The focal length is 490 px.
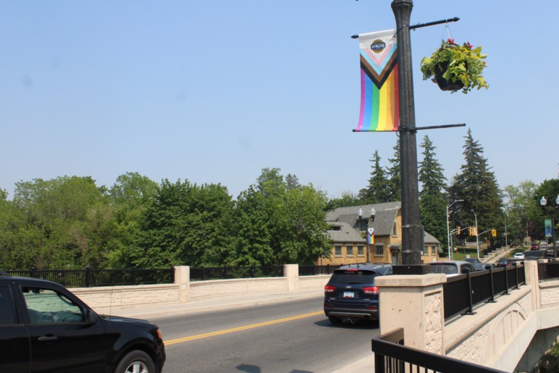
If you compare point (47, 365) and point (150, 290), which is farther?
point (150, 290)

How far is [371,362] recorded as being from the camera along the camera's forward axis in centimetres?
899

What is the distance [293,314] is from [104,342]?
12.0m

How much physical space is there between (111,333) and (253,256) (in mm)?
39152

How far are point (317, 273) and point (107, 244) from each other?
43.4 m

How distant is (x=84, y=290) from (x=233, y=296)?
8983mm

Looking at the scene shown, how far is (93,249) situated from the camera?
70.1 metres

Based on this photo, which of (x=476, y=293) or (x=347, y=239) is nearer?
(x=476, y=293)

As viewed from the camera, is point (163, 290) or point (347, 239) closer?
point (163, 290)

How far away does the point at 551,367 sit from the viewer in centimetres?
2459

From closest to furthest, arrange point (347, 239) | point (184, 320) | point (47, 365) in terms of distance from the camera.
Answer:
point (47, 365), point (184, 320), point (347, 239)

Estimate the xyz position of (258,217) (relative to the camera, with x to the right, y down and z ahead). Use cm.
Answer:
(-192, 286, 4576)

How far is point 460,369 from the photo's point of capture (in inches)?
146

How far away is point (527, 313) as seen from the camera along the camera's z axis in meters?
17.9

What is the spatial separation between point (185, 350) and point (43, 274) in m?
9.24

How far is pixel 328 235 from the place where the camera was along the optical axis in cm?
5194

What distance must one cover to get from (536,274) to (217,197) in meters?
38.0

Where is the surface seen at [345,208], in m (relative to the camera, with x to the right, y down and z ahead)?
(10.27, 3.42, 76.72)

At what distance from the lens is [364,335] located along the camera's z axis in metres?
13.0

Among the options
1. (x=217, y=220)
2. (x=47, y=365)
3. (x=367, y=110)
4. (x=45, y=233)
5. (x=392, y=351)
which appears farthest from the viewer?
(x=45, y=233)

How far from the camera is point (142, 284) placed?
21.0 metres

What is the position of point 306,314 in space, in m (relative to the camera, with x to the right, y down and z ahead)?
(0.97, 4.59, 17.93)

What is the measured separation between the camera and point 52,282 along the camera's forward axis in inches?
252
